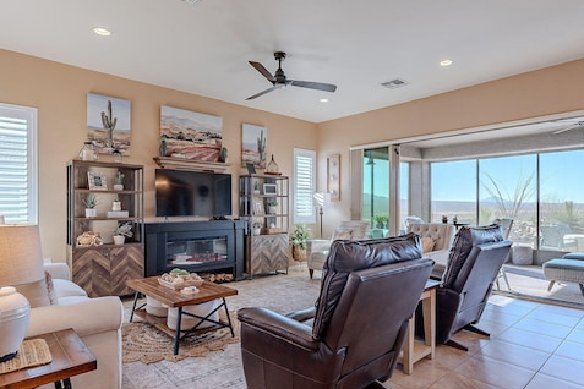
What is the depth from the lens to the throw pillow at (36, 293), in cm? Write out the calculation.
Edges: (18, 291), (52, 279)
Actual size parallel to the image plane: about 21.9 cm
Size in the image = sqrt((52 - 18)^2 + (291 - 279)^2) = 36 px
Focal length: about 370 px
Depth = focal length * actual size / size in the image = 370 * 21.9 / 36 = 225.1 cm
